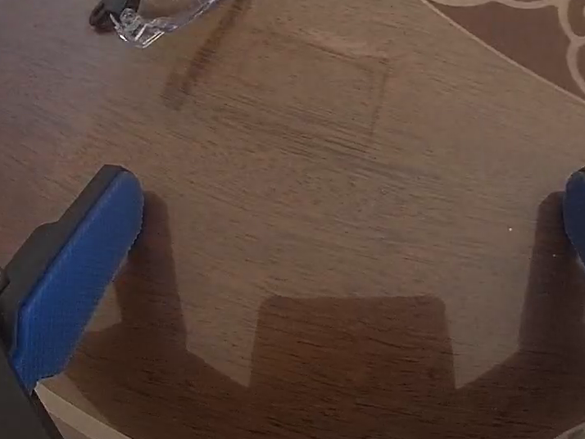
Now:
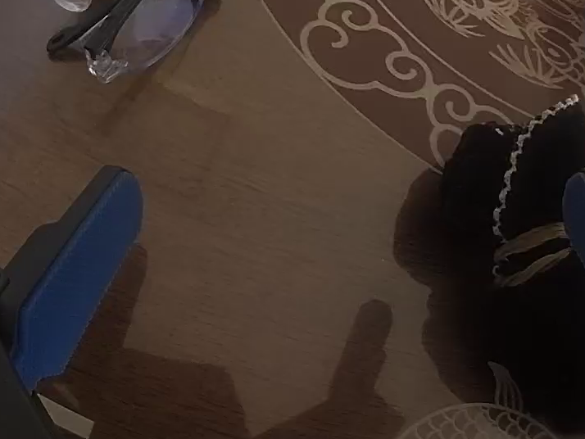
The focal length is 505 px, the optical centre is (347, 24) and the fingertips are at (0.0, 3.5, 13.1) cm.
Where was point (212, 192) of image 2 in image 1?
[284, 163]
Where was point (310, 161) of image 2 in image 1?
[412, 106]
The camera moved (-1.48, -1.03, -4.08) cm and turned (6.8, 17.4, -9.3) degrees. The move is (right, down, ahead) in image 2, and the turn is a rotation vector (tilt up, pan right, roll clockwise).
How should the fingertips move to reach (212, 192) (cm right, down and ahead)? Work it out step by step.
In image 1: (284, 163)
Lens distortion: noticeable, but triangulation still works here
Without the rotation = (284, 163) rotated by (-6.8, -17.4, 9.3) degrees = (79, 220)
Parallax in x = 79 - 212 = -133 px
Pixels from centre = 79 - 347 = -268 px
Depth = (focal length * move right - pixels from centre * move ahead) / parallax = (505 * (-1.48) - (-268) * (-4.08)) / (-133) = (-747.4 - 1093.44) / (-133) = -1840.84 / (-133) = 13.8 cm
Right of the camera ≈ -3.9 cm
Down from the camera ≈ 4.9 cm
From the fingertips = (right, down, depth) - fingertips = (-3.9, 4.9, 13.8) - (0.0, 3.5, 13.1) = (-3.9, 1.4, 0.7) cm
Would closing now pinch that exact spot? maybe
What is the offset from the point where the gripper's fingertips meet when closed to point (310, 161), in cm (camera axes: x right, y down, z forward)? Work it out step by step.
In image 1: (412, 106)
Lens distortion: small
Without the rotation = (412, 106) rotated by (-6.8, -17.4, 9.3) degrees = (238, 168)
Parallax in x = 238 - 310 = -72 px
Pixels from centre = 238 - 347 = -109 px
Depth = (focal length * move right - pixels from centre * move ahead) / parallax = (505 * (-1.48) - (-109) * (-4.08)) / (-72) = (-747.4 - 444.72) / (-72) = -1192.12 / (-72) = 16.6 cm
Right of the camera = (x - centre x) * depth / focal length = (310 - 347) * 16.6 / 505 = -1.2 cm
Down from the camera = (y - centre y) * depth / focal length = (161 - 24) * 16.6 / 505 = 4.5 cm
From the fingertips = (right, down, depth) - fingertips = (-1.2, 4.5, 16.6) - (0.0, 3.5, 13.1) = (-1.2, 1.0, 3.5) cm
Would closing now pinch that exact spot? no
